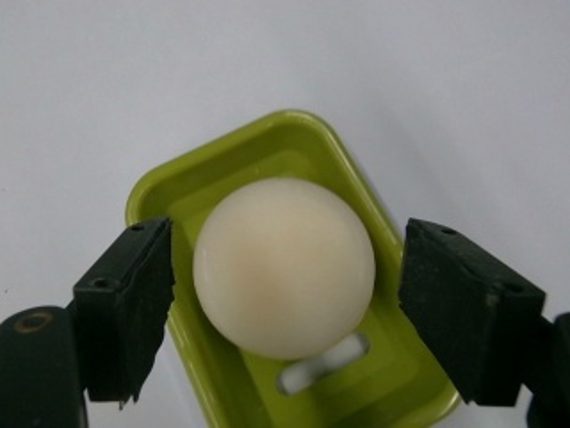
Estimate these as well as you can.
| pixel (531, 216) distance from lens | 8 inches |
| pixel (364, 352) to pixel (561, 259) straight line | 4 inches |
| pixel (561, 259) distance from lens | 7 inches |
| pixel (364, 352) z-depth | 6 inches |
| pixel (214, 68) distance to camera | 8 inches |
| measured distance pixel (31, 29) to pixel (531, 216) | 11 inches |
